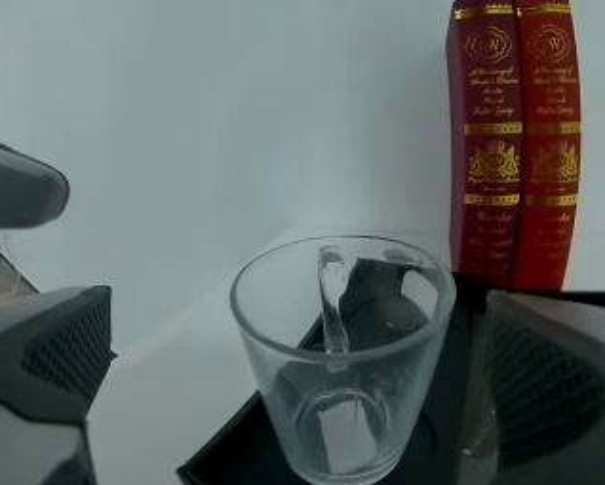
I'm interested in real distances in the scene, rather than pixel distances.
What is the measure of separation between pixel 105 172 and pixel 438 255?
2.607 ft

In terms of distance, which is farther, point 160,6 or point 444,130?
point 160,6

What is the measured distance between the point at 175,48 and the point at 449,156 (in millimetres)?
532

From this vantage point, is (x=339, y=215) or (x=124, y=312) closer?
(x=339, y=215)

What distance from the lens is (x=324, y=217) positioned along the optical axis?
46.7cm

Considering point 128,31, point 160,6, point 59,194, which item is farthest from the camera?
point 128,31

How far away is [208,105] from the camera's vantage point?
1.527 feet

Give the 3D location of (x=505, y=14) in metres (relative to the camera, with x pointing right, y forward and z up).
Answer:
(0.161, 0.146, 0.158)

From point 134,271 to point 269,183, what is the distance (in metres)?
0.545

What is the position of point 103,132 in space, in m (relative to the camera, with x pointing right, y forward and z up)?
(-0.528, 0.617, 0.261)

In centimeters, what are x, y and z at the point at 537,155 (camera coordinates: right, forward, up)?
(18.5, 18.4, 5.5)

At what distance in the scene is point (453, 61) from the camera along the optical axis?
0.215 metres

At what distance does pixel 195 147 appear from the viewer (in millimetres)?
515

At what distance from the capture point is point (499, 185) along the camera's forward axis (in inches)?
8.13

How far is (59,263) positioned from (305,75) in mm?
1318

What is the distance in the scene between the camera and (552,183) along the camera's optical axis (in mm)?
188

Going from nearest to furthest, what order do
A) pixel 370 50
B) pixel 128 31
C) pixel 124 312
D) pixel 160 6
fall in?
pixel 370 50 → pixel 160 6 → pixel 128 31 → pixel 124 312

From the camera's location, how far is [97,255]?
0.850 metres

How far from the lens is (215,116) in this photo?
0.470 m

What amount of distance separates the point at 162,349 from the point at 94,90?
73.6 centimetres

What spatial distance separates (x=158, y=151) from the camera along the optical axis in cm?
55.7

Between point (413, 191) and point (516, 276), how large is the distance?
0.652 feet

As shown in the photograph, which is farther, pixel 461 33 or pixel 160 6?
pixel 160 6
